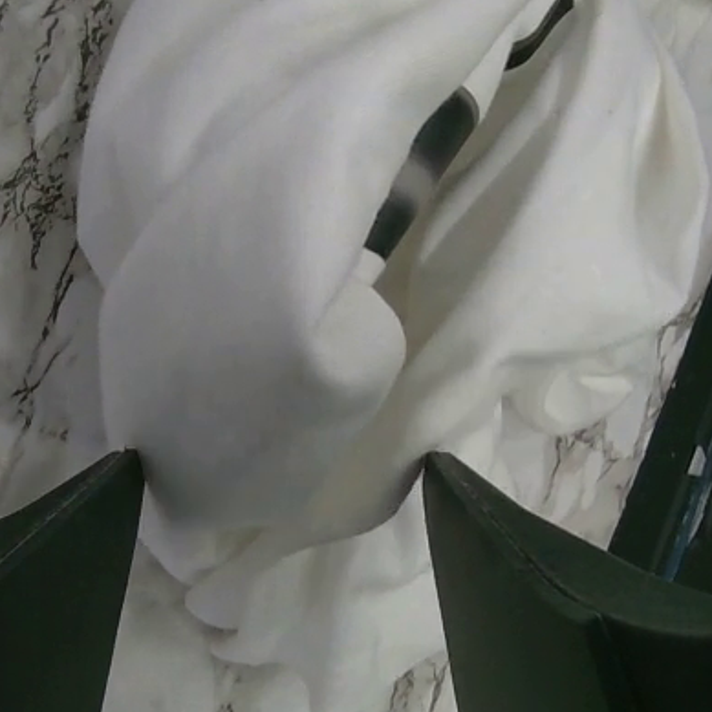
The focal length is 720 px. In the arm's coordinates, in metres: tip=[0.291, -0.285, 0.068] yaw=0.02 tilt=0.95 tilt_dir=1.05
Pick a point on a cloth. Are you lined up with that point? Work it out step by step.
Cloth: at (280, 387)
Where the gripper would land if it went straight down: (278, 468)
Offset right in the picture ≈ -0.017 m
Offset up in the picture ≈ 0.021 m
Picture right, in the arm's axes = (cos(yaw), sin(yaw)) = (cos(0.02), sin(0.02)) = (1.000, 0.020)
Picture up, in the arm's axes = (-sin(yaw), cos(yaw)) = (-0.020, 1.000)
Move = offset right * picture right + offset up * picture up = -0.017 * (1.000, 0.020) + 0.021 * (-0.020, 1.000) = (-0.017, 0.021) m
Target = tip + move = (0.291, -0.285) + (-0.017, 0.021) = (0.274, -0.264) m
Distance to move = sqrt((-0.017)^2 + 0.021^2) = 0.027 m
Lined up (within 0.02 m)? 0.027 >= 0.02, so no
